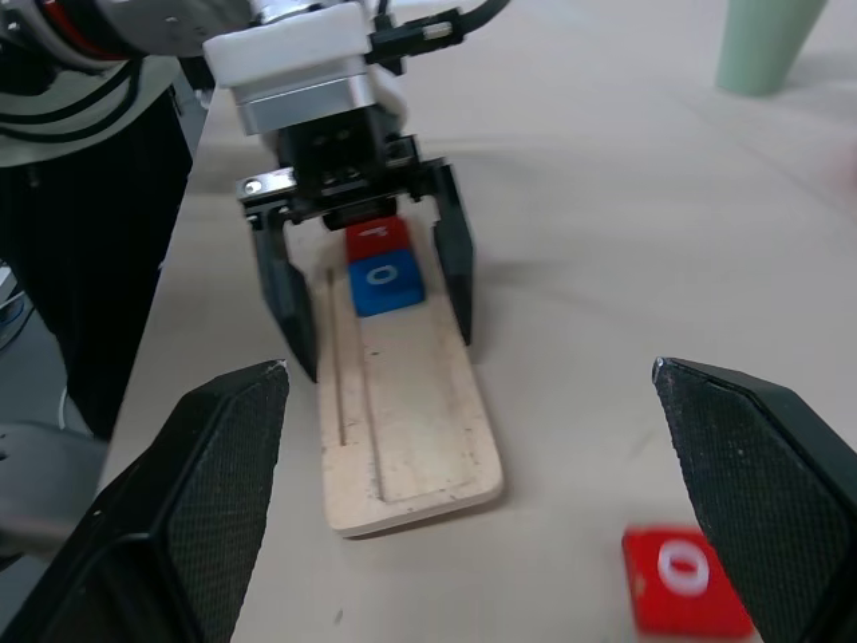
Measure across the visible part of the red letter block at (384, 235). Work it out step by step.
True span ~ 3.0 cm
Opposite edges: (347, 245), (407, 230)
Apparent span = sqrt((407 - 347)**2 + (245 - 230)**2) = 62 px
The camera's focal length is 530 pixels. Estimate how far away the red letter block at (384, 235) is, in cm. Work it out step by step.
Distance from the camera = focal length * true span / apparent span = 530 * 3.0 / 62 = 25.6 cm
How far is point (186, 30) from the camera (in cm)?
23.2
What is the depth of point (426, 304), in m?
0.24
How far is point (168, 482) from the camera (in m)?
0.06
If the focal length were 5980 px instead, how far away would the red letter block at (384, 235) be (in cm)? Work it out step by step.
Distance from the camera = focal length * true span / apparent span = 5980 * 3.0 / 62 = 289.4 cm
